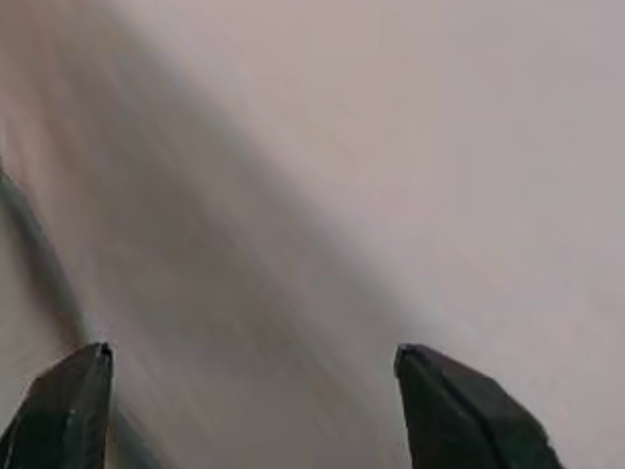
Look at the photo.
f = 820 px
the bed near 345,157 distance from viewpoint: 39 centimeters.
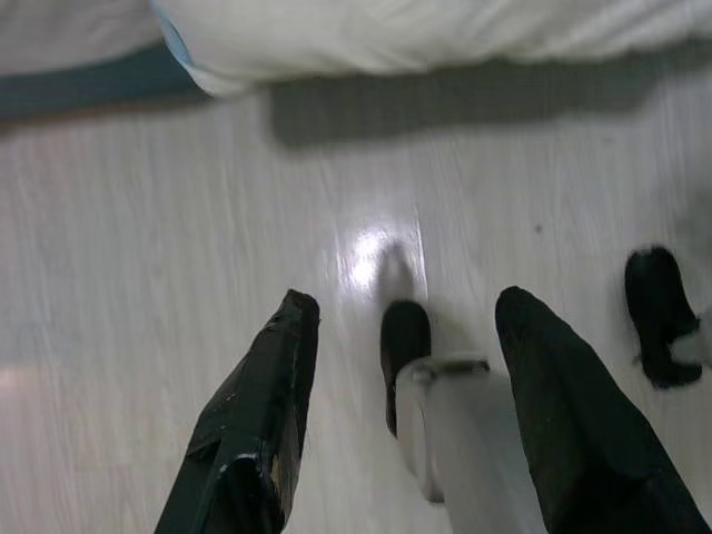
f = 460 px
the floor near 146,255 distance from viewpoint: 66 centimeters.
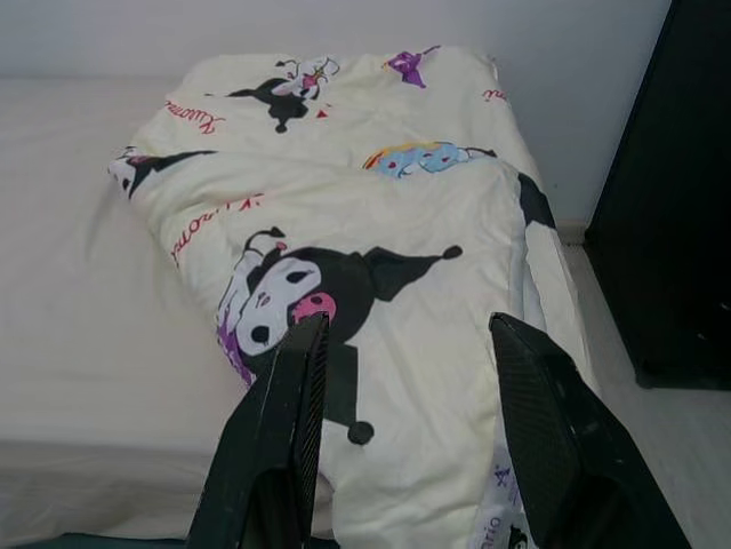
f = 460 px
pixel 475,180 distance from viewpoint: 48 centimeters.
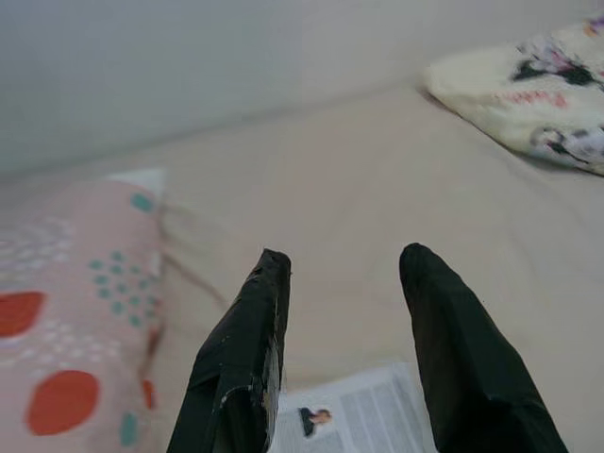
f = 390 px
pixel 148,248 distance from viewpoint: 55 centimeters.
